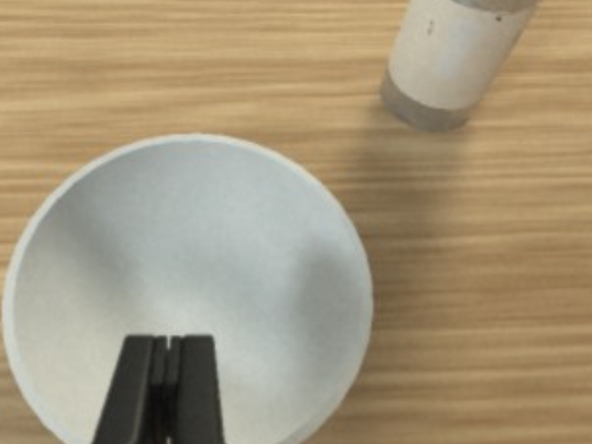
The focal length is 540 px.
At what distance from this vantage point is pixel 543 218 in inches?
8.94

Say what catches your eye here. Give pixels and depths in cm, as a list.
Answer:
- bowl [192,271]: 19.2 cm

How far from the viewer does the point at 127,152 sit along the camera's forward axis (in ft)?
0.583

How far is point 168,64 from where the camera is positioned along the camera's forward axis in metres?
0.245

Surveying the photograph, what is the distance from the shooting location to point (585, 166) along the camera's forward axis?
24.2 cm

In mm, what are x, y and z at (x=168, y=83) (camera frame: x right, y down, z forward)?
(-59, -63, 239)

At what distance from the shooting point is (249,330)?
7.27 inches

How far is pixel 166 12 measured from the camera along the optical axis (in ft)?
0.858

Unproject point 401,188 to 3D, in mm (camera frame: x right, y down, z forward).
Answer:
(41, -14, 226)

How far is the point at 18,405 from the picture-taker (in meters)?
0.167

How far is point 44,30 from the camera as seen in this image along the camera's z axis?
0.247 meters
